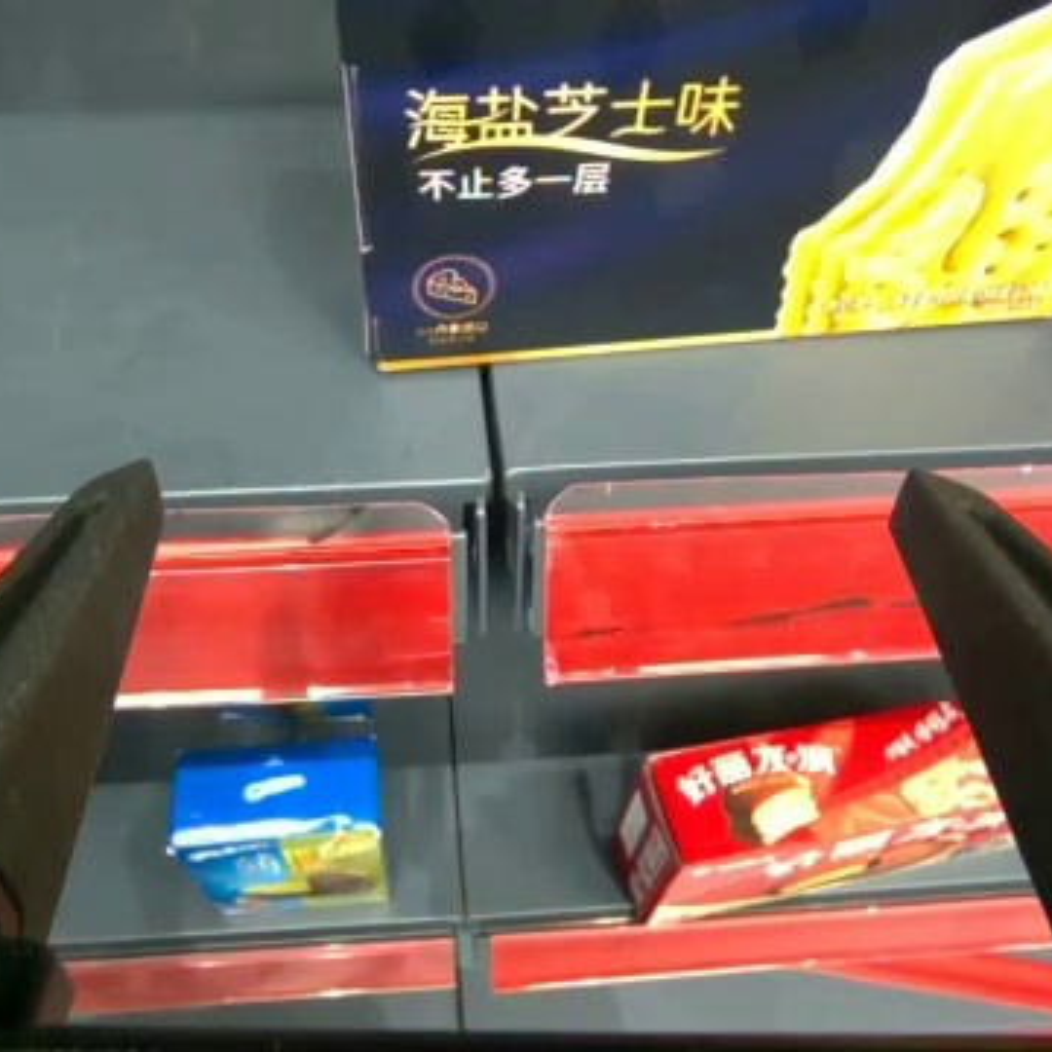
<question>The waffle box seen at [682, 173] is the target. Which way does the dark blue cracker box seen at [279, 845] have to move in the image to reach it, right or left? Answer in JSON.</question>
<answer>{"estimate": "right"}</answer>
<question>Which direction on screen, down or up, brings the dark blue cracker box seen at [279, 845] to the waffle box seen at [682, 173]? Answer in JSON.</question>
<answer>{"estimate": "up"}</answer>
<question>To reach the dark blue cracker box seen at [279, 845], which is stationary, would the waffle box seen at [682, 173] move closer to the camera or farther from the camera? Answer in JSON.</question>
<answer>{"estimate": "farther"}</answer>
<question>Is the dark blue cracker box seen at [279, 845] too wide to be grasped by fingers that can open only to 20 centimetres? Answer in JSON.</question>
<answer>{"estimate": false}</answer>
